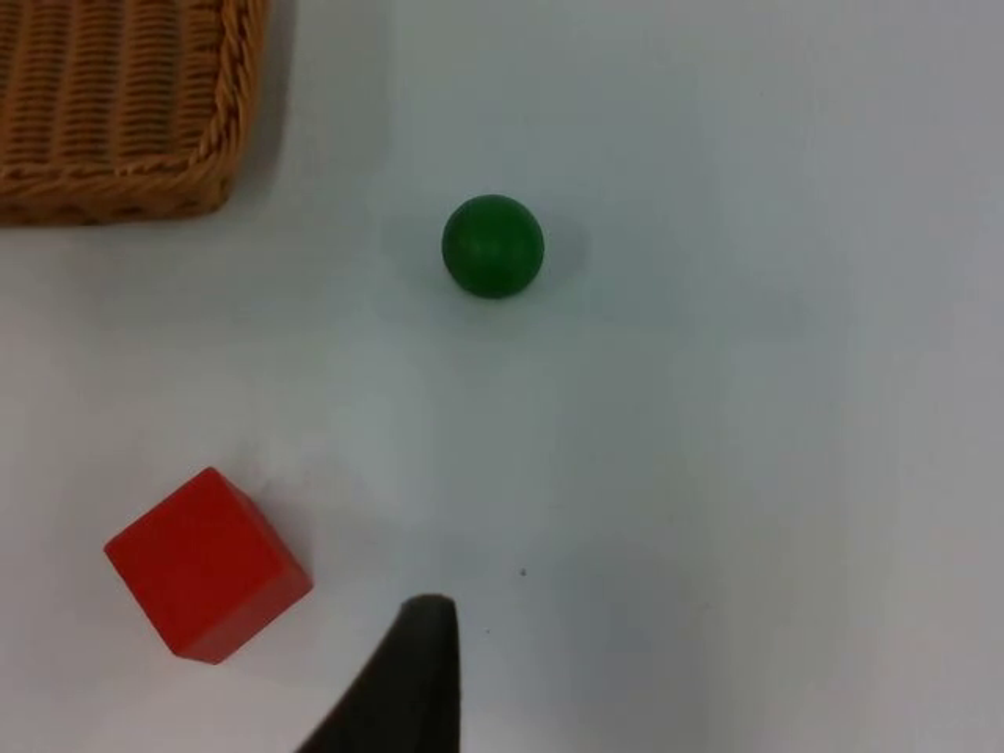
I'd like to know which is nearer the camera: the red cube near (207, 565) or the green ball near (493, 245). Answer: the red cube
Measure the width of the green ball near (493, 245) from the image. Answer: 44 mm
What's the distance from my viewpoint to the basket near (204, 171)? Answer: 374 mm
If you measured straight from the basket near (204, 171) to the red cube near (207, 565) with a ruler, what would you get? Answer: 152 mm
